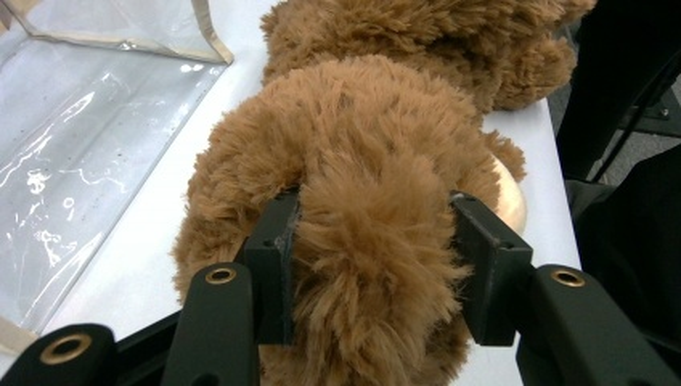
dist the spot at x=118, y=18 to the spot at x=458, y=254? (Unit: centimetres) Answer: 40.3 cm
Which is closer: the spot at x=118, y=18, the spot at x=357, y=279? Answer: the spot at x=357, y=279
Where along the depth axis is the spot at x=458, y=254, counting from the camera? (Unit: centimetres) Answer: 8.4 cm
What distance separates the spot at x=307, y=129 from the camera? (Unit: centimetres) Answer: 9.9 cm
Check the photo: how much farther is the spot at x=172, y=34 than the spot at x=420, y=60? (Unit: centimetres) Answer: 11.8 cm
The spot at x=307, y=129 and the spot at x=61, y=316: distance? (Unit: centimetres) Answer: 18.1 cm
